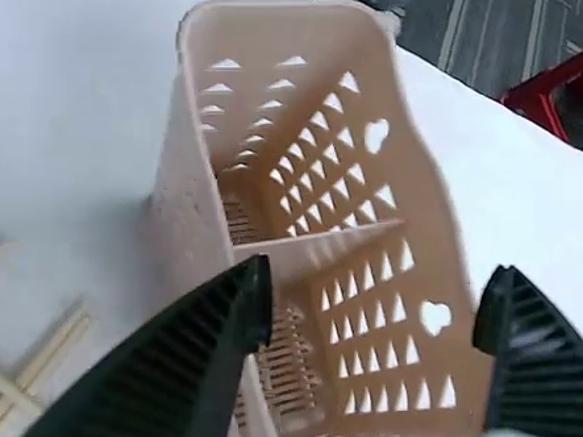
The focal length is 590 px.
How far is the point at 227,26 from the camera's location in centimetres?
21.6

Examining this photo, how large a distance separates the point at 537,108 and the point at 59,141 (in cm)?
121.3

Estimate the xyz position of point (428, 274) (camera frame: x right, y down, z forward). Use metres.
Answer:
(0.055, 0.022, 0.237)

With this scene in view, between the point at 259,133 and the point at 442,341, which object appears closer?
the point at 442,341

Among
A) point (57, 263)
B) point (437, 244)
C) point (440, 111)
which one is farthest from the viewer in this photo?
point (440, 111)

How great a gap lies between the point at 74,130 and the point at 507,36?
1.390 metres

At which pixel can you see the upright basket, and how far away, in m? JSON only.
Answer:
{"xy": [315, 215], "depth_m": 0.315}

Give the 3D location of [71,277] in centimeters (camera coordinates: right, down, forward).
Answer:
(-10.8, 2.9, 29.8)

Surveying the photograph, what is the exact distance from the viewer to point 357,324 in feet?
0.950

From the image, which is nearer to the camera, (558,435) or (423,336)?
(558,435)

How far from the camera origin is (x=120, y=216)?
0.316m

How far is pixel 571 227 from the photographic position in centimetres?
41.4

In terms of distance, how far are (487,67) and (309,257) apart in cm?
129.6

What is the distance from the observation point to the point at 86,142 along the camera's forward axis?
1.062 feet

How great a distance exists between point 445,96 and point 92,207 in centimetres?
24.9

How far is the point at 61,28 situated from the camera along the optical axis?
34.2 cm

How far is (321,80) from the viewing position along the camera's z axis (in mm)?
266

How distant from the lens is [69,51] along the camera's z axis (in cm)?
33.8
